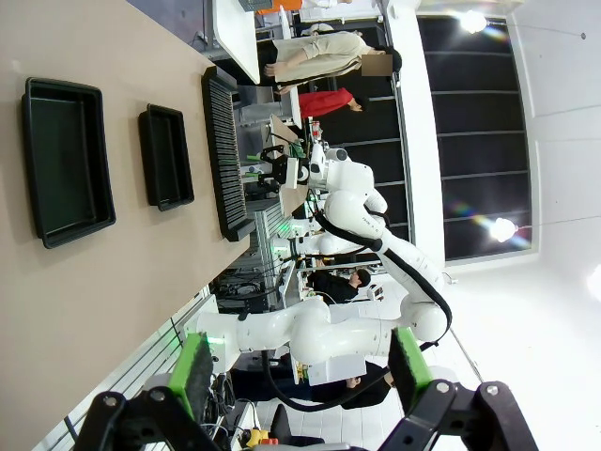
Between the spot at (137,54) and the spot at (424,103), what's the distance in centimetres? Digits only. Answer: 497
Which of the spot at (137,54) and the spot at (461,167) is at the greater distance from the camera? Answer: spot at (461,167)
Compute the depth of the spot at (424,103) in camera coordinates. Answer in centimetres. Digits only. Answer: 468
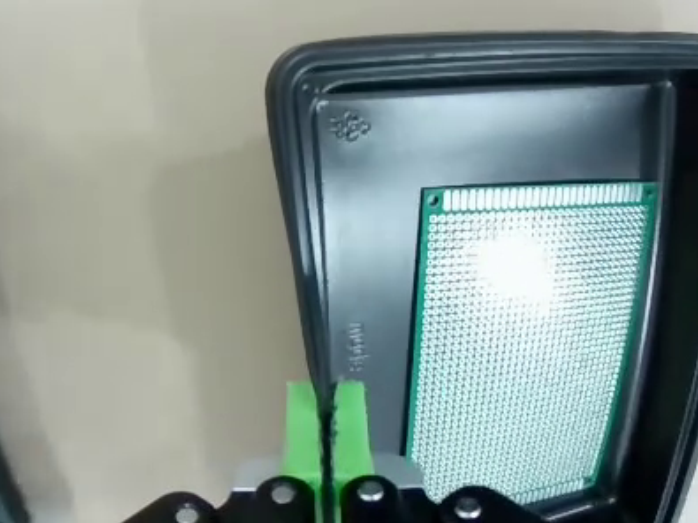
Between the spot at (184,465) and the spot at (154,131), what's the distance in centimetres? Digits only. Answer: 11
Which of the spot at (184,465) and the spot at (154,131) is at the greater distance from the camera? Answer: spot at (184,465)
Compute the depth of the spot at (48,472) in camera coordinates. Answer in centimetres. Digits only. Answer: 20
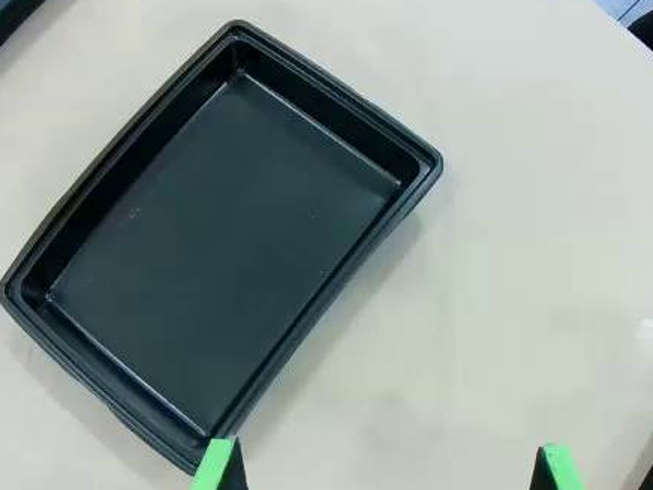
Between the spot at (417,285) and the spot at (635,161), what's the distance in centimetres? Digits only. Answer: 17
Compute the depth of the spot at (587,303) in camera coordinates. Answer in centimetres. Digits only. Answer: 28
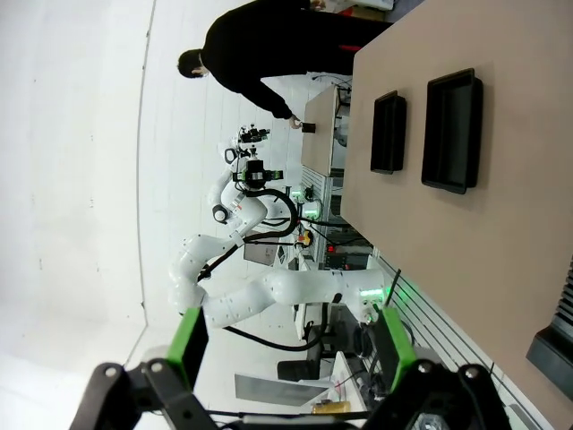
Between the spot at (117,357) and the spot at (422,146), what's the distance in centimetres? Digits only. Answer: 378
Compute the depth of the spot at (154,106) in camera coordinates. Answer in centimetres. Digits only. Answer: 323
